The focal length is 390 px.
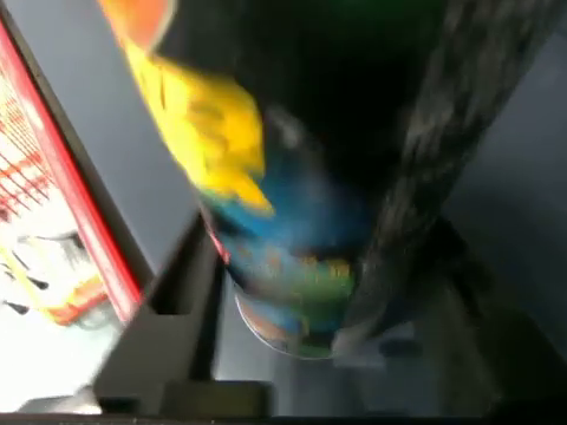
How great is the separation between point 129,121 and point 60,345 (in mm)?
1054

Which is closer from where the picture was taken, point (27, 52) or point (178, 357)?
point (178, 357)

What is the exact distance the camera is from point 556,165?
20.5 centimetres

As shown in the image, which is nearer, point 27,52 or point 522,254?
point 522,254

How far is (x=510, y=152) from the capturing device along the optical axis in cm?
21.1

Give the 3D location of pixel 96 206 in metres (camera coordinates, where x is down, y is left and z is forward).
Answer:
(-0.004, 0.105, 0.221)

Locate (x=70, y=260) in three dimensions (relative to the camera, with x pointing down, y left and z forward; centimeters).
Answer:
(14.8, 65.8, 121.1)

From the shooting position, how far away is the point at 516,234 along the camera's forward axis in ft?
0.62

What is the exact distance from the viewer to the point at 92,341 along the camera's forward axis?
3.484ft

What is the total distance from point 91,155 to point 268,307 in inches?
7.36

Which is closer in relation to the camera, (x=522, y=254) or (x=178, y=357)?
(x=178, y=357)

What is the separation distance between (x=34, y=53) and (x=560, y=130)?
36.3 centimetres

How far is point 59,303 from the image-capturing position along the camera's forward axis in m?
1.12

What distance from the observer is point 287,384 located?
16.2cm

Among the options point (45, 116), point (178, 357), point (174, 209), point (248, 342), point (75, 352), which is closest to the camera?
point (178, 357)

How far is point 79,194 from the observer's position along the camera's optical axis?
22.3 cm

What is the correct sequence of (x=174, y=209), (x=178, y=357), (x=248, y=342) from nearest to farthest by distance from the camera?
(x=178, y=357) < (x=248, y=342) < (x=174, y=209)

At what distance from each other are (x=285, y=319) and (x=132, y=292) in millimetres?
112

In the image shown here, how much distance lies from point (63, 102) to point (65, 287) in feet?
3.50

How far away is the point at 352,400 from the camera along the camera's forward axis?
0.515 feet

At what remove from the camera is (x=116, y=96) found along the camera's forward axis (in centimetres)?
26.4

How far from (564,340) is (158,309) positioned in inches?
6.70

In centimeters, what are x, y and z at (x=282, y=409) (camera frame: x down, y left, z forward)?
(7.9, 0.0, 15.7)
